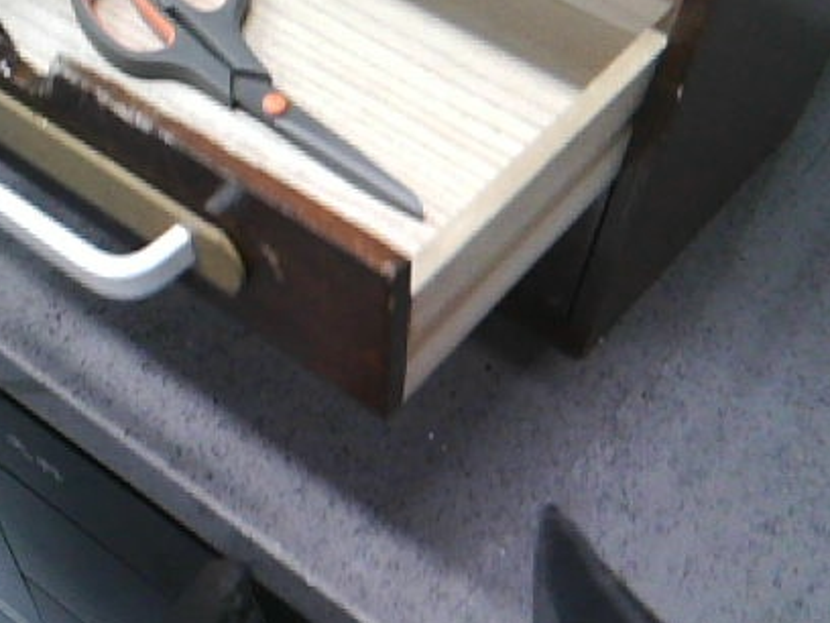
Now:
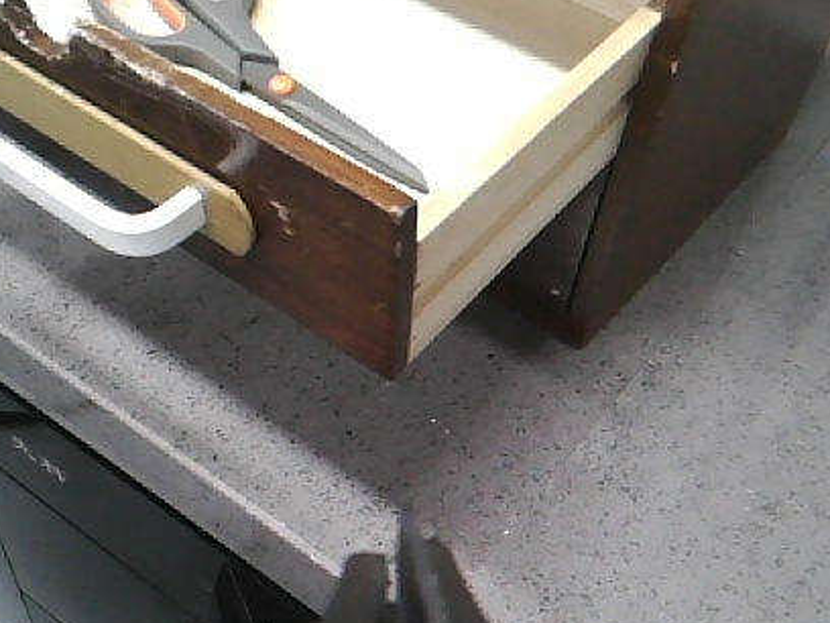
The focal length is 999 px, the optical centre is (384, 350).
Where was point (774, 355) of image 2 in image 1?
[776, 364]
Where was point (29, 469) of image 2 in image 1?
[26, 466]
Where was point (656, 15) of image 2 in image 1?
[661, 38]
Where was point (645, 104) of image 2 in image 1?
[648, 127]
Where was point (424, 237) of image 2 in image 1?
[418, 288]
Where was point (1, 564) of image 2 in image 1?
[2, 549]
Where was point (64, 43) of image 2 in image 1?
[46, 77]
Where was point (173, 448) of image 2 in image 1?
[168, 467]
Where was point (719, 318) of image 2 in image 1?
[721, 325]
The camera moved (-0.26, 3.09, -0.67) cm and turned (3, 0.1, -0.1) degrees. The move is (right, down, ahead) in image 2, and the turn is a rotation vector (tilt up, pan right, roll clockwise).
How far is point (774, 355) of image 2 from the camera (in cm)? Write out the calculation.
Match in image 1: (776, 364)
Lens distortion: small
Corrected for the turn = (776, 364) rotated by (-3, -0.1, 0.1) degrees = (775, 417)
Disparity in y = 417 - 355 = 62 px
Pixels from centre = 417 - 350 = 67 px
Depth = (focal length · move down - pixels from centre · move ahead) / disparity = (999 · 3.09 - 67 · (-0.67)) / 62 = (3086.91 - (-44.89)) / 62 = 3131.8 / 62 = 50.5 cm
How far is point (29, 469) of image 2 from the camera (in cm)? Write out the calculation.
Match in image 1: (26, 466)
Lens distortion: small
Corrected for the turn = (26, 466) rotated by (-3, -0.1, 0.1) degrees = (21, 519)
Disparity in y = 519 - 469 = 50 px
Pixels from centre = 519 - 350 = 169 px
Depth = (focal length · move down - pixels from centre · move ahead) / disparity = (999 · 3.09 - 169 · (-0.67)) / 50 = (3086.91 - (-113.23)) / 50 = 3200.14 / 50 = 64.0 cm
